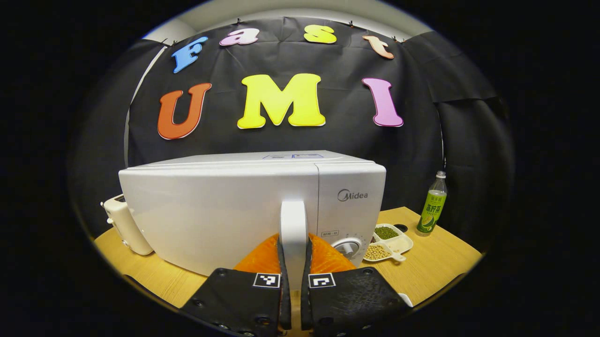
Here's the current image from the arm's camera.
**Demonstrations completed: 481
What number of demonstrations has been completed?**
481 demonstrations

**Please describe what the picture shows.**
A gripper with orange-backed fingers is positioned at the handle of a white microwave on a wooden table, with a divided tray of food and a bottle to the right and colorful letters on a black backdrop behind.

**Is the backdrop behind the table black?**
Yes, the backdrop is black.

**Of the point at (238, 276) and the microwave seen at (225, 210), which is a longer way from the camera?**
the microwave seen at (225, 210)

**What depth would a depth sensor at the camera report for the point at (229, 171)?**
about 0.126 meters

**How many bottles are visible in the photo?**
One bottle

